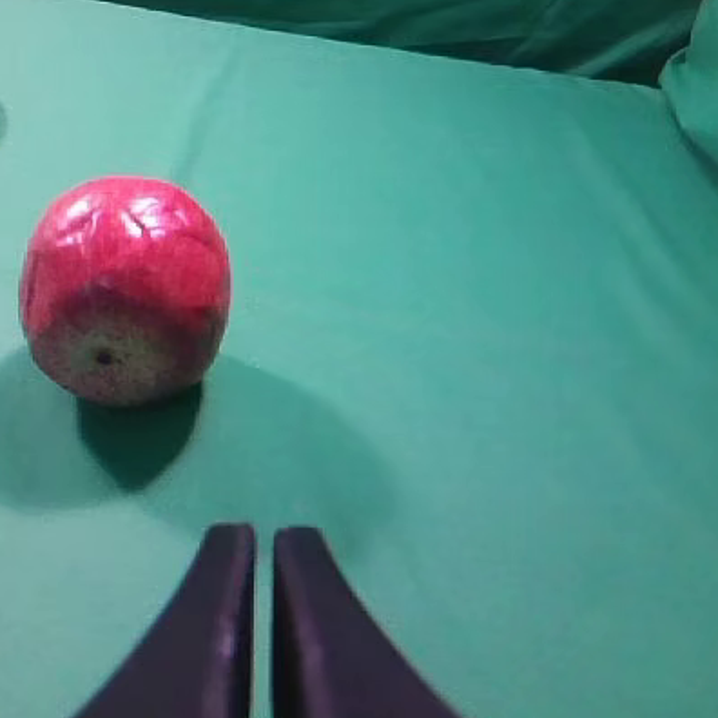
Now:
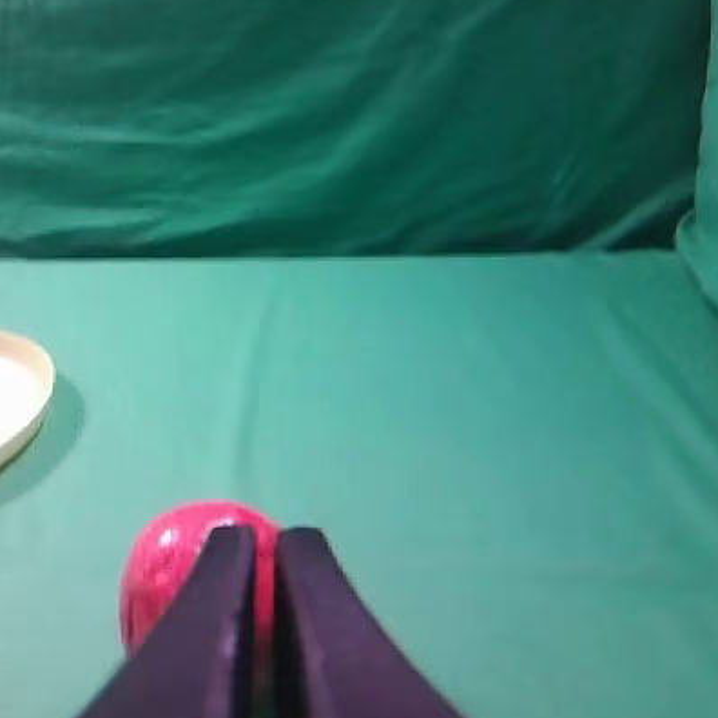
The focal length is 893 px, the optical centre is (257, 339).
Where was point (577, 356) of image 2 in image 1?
[545, 162]
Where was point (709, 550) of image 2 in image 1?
[649, 347]
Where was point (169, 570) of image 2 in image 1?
[85, 230]
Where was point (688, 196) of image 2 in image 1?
[684, 32]
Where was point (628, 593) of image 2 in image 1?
[560, 373]
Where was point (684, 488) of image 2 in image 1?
[633, 291]
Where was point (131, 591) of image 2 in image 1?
[37, 252]
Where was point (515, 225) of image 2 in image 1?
[502, 36]
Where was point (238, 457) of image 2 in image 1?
hidden
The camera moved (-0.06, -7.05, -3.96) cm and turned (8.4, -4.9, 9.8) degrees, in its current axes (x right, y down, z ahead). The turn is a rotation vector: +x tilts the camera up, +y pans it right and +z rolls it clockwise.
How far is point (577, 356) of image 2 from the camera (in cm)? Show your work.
In image 1: (545, 162)
Lens distortion: small
Without the rotation = (545, 162) rotated by (-8.4, 4.9, -9.8) degrees = (600, 238)
Disparity in y = 238 - 356 = -118 px
Pixels from centre = 238 - 339 = -101 px
Depth = (focal length * move down - pixels from centre * move ahead) / disparity = (893 * (-7.05) - (-101) * (-3.96)) / (-118) = (-6295.65 - 399.96) / (-118) = -6695.61 / (-118) = 56.7 cm
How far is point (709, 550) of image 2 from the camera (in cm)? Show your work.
In image 1: (649, 347)
Lens distortion: small
Without the rotation = (649, 347) rotated by (-8.4, 4.9, -9.8) degrees = (753, 404)
Disparity in y = 404 - 550 = -146 px
Pixels from centre = 404 - 339 = 65 px
Depth = (focal length * move down - pixels from centre * move ahead) / disparity = (893 * (-7.05) - 65 * (-3.96)) / (-146) = (-6295.65 - (-257.4)) / (-146) = -6038.25 / (-146) = 41.4 cm
